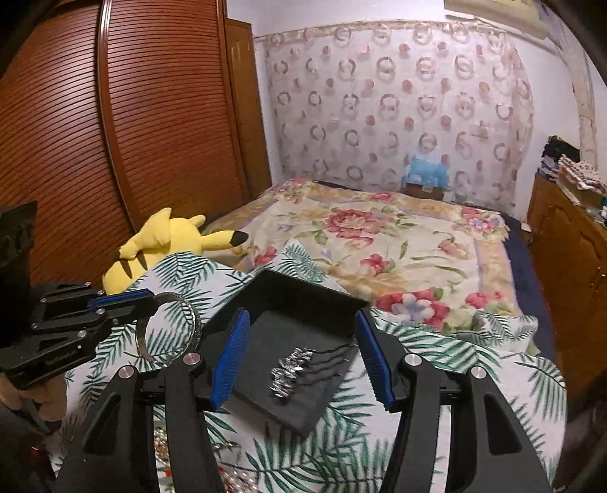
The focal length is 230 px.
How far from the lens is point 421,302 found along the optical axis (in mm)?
575

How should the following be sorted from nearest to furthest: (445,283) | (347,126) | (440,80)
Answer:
(445,283) < (440,80) < (347,126)

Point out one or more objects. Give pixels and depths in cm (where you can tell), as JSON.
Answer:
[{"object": "box", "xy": [303, 295], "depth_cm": 24.3}, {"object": "bangle", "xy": [190, 322]}]

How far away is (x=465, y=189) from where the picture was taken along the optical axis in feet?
4.88

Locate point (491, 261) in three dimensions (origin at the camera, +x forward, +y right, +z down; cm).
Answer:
(69.9, 74.1, 2.0)

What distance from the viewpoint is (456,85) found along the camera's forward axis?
109.0cm

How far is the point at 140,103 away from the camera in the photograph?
633 mm

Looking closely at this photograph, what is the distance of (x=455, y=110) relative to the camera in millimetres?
1219

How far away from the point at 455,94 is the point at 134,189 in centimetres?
209.7

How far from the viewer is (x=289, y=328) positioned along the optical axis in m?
0.26

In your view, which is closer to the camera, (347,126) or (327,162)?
(347,126)

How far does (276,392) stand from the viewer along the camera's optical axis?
190 mm

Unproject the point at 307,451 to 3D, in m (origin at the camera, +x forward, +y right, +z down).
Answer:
(0.145, 0.004, 0.164)

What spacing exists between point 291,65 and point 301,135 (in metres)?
0.72

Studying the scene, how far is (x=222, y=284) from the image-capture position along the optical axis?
33.9 centimetres

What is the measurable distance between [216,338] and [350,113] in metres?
2.03

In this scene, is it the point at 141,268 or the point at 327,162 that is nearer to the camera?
the point at 141,268

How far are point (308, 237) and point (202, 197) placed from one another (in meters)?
0.59
